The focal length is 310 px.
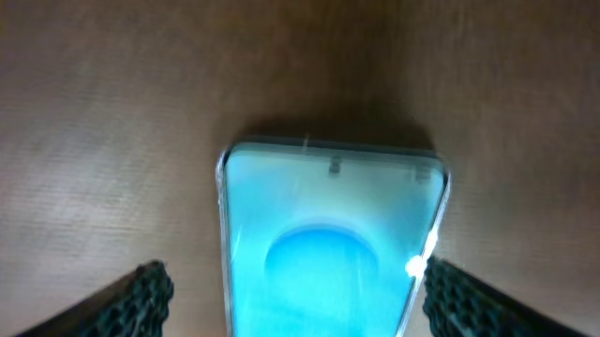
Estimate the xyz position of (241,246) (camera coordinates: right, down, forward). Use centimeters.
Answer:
(-2.1, 2.8, 10.8)

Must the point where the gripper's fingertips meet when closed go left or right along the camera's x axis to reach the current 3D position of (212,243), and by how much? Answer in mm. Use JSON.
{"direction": "left", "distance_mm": 33}

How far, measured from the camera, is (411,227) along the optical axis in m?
0.100

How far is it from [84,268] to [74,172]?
0.046 m

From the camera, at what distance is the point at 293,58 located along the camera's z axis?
8.4 centimetres

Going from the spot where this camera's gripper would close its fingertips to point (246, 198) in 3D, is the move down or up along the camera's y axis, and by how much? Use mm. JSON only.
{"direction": "up", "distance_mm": 24}

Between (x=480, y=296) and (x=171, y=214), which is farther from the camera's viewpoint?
(x=171, y=214)

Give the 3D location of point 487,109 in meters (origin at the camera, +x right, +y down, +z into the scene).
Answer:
(0.054, -0.017, 0.088)

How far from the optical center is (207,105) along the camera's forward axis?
0.298ft

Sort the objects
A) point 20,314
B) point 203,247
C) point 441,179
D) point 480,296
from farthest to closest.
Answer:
point 20,314 → point 203,247 → point 441,179 → point 480,296

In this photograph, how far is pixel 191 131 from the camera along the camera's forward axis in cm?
9.5

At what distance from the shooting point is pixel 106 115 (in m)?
0.094

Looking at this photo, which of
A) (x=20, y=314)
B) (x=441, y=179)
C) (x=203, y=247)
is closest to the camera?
(x=441, y=179)

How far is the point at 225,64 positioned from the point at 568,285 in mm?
148

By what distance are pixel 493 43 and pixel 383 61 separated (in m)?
0.029

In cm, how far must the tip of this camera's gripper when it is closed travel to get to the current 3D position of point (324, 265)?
1.6

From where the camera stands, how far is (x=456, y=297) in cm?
8.4

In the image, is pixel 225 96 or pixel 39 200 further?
pixel 39 200

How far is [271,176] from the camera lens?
9.5 cm

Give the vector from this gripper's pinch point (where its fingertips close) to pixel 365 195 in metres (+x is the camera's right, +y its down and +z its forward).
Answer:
(0.021, -0.025, 0.001)

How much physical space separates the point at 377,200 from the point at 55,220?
4.66 inches

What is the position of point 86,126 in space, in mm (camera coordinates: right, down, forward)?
(-68, -13, 96)

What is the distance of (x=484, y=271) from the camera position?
11.5cm

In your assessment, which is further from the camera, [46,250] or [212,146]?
[46,250]

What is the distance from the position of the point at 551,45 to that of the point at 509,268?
0.079m

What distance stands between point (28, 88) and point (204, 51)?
5.7cm

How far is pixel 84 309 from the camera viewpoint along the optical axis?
6.4cm
